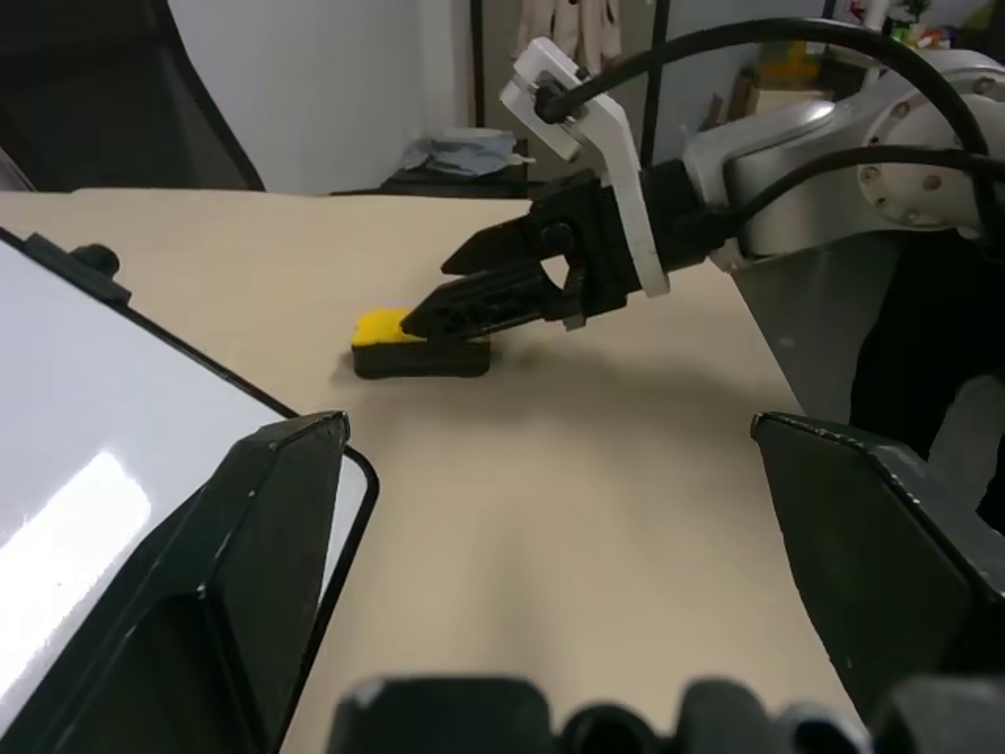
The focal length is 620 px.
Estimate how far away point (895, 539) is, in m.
0.067
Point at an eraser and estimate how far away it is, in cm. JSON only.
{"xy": [415, 344], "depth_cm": 31.5}
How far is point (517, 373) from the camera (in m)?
0.328
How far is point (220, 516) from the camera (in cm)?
6.4
